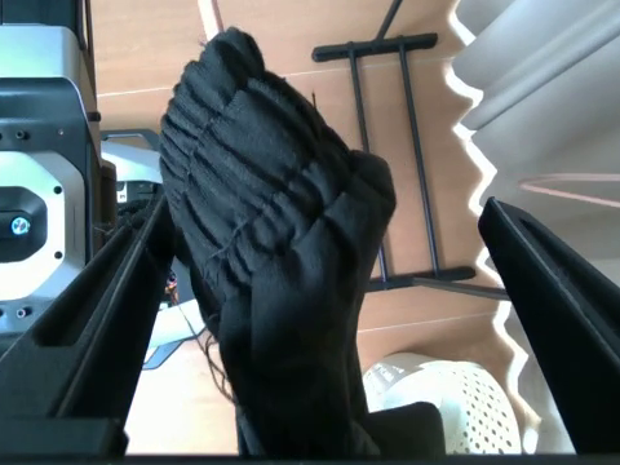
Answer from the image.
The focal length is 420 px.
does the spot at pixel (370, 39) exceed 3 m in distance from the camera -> no
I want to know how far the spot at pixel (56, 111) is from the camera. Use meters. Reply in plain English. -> The spot at pixel (56, 111) sits about 0.39 m away.
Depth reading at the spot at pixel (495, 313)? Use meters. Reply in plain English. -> Roughly 1.31 m from the viewpoint.
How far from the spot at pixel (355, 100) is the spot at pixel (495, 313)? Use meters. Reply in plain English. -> Looks like 0.80 m.
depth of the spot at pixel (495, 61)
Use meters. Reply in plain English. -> About 1.16 m.
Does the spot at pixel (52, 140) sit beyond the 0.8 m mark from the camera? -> no
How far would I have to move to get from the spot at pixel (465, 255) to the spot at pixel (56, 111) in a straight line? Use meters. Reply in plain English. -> Close to 1.19 m.
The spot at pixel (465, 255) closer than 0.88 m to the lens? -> no
